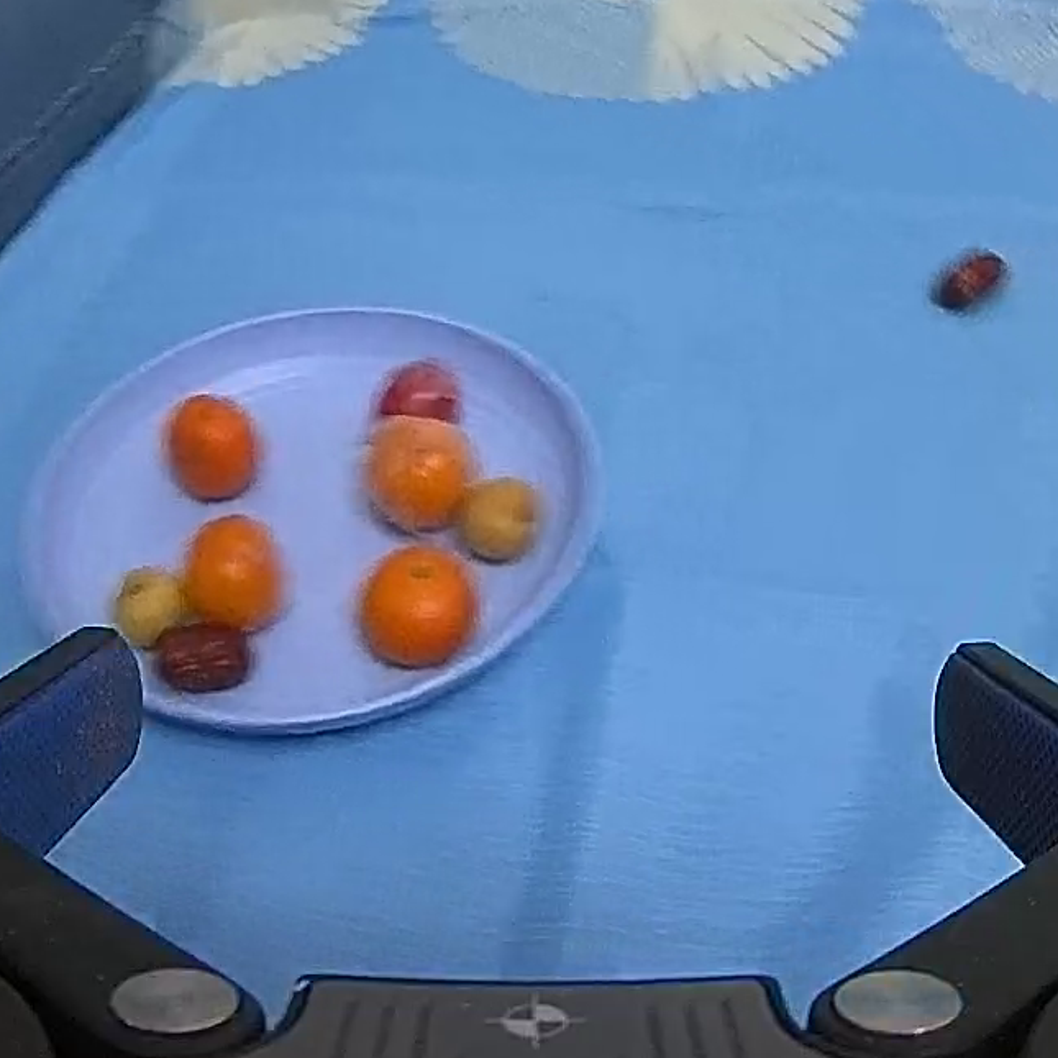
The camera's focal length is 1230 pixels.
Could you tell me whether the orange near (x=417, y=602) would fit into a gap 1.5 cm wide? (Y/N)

N

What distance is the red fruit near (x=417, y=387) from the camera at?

Around 44.3 cm.

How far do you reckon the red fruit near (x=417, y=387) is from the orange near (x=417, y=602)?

Around 10.3 cm, point to point.

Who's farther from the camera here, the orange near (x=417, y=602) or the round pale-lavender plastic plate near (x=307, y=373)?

The more distant is the round pale-lavender plastic plate.

